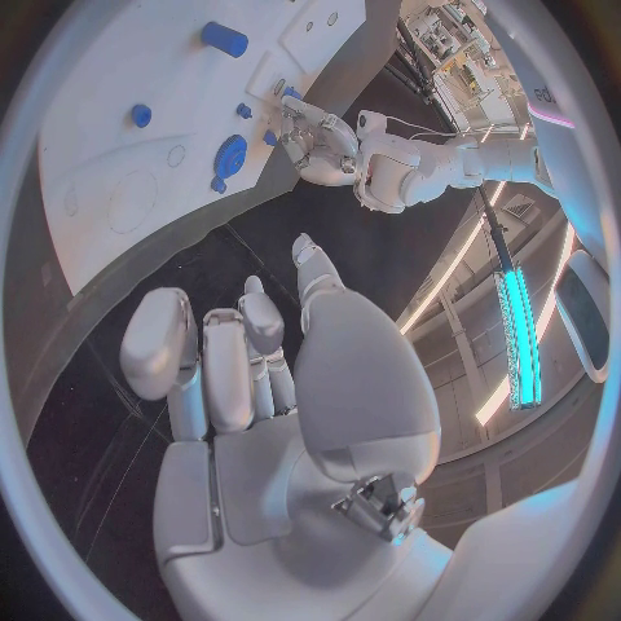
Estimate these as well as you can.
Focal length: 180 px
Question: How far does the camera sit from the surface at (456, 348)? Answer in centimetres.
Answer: ~198.2cm

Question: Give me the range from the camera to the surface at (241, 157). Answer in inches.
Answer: ~8.9in

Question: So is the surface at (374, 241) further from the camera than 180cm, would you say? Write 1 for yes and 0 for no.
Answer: 0

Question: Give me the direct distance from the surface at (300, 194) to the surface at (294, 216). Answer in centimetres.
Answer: ~10.6cm

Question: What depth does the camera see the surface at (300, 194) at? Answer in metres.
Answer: ~0.882m

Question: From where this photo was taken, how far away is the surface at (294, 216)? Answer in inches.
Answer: ~36.5in

